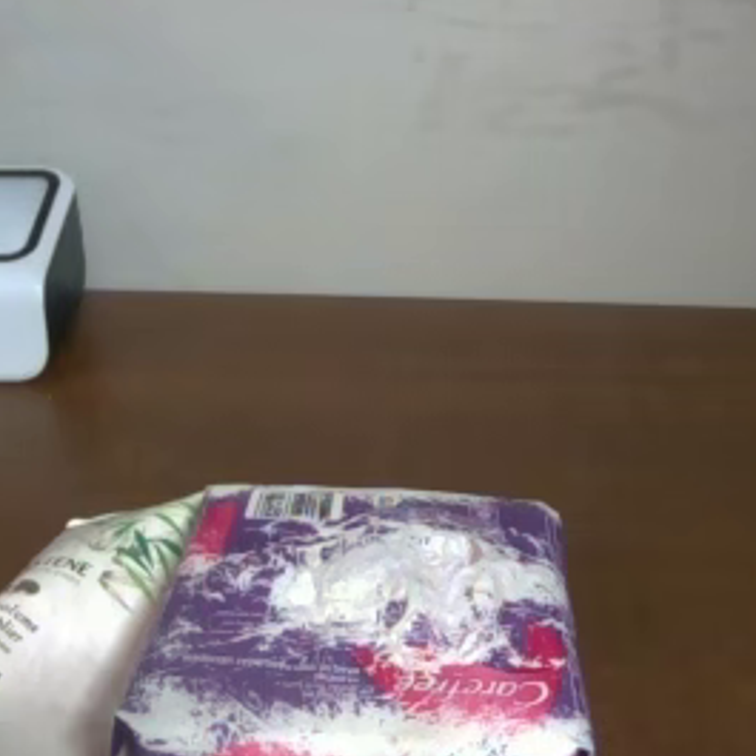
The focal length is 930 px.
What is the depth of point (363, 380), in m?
0.528
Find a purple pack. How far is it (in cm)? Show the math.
Position in the image: (349, 728)
Edges: (138, 670), (582, 693)
Apparent size = √((582 − 138)² + (693 − 670)²) = 445 px
Real size ≈ 12.1 cm
Distance = focal length × real size / apparent size = 930 × 12.1 / 445 = 25.3 cm
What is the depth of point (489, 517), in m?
0.314
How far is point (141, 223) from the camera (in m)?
0.618
